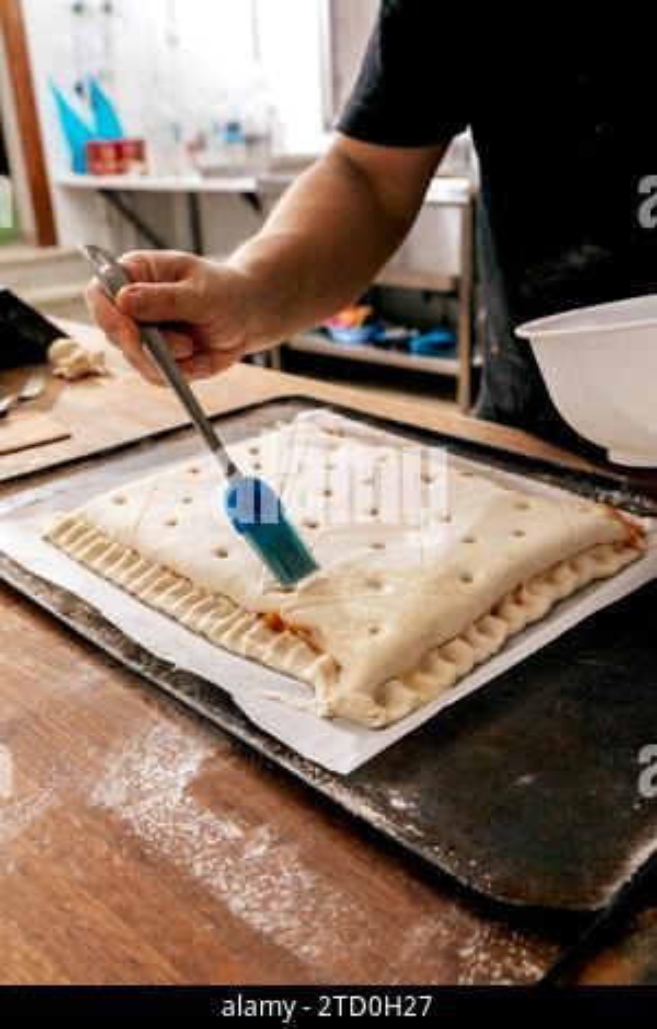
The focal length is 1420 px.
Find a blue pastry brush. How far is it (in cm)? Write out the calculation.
Position in the image: (241, 489)
Edges: (93, 248), (298, 581)
Size in the image = sqrt((298 - 93)^2 + (581 - 248)^2) = 391 px
True size ≈ 24.1 cm
Distance from the camera = focal length * true size / size in the image = 1420 * 24.1 / 391 = 87.5 cm
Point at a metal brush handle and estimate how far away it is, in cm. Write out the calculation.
Position in the image: (158, 353)
Edges: (84, 244), (237, 476)
Size in the image = sqrt((237 - 84)^2 + (476 - 244)^2) = 278 px
True size ≈ 18.5 cm
Distance from the camera = focal length * true size / size in the image = 1420 * 18.5 / 278 = 94.5 cm
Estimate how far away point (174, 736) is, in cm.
77.1
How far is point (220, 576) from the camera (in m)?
0.889
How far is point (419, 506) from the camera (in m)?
0.952
